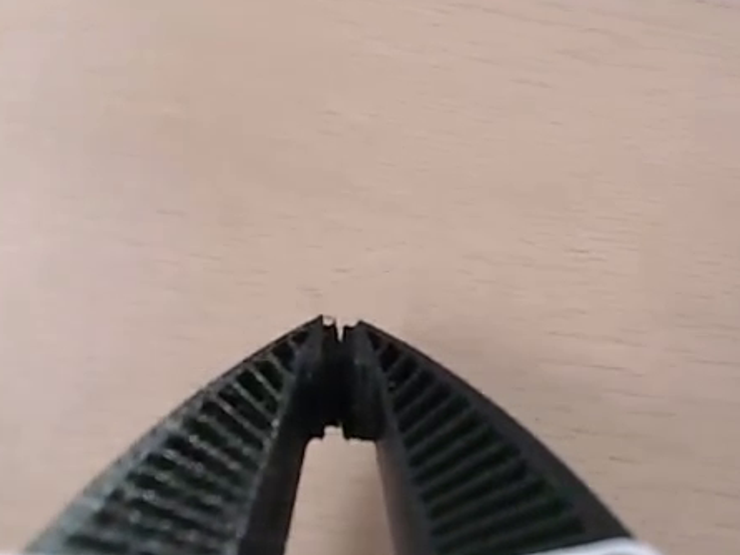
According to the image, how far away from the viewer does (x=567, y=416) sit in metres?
0.145

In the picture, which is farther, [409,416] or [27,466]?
[27,466]

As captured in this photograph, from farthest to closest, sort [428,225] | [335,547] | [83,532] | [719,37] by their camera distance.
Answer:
[719,37]
[428,225]
[335,547]
[83,532]

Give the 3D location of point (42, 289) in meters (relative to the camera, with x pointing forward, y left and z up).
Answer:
(0.159, 0.067, -0.002)

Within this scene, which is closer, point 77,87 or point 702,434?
point 702,434

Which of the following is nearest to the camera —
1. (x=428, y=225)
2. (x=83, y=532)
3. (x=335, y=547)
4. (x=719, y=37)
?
(x=83, y=532)

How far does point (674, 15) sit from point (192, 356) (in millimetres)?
141

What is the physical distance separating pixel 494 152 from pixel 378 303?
4.4 centimetres

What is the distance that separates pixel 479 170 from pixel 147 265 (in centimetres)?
7.4

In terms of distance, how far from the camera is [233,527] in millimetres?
88

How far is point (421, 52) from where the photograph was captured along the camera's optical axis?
17.9cm

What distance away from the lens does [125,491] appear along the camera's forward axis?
0.306 ft

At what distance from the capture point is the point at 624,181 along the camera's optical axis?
16.4cm

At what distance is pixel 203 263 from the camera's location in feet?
0.528

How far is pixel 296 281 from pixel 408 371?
0.049 m

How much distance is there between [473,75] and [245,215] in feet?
0.207

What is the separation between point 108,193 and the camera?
16.7 cm

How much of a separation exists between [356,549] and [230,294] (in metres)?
0.055

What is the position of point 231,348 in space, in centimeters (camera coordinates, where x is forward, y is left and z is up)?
(15.4, 2.8, -1.4)

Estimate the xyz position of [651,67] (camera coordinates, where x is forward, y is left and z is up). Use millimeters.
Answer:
(176, -67, 50)

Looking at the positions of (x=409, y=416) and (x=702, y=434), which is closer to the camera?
(x=409, y=416)

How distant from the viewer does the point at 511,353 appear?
0.150 m

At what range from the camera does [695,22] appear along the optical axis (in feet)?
0.598
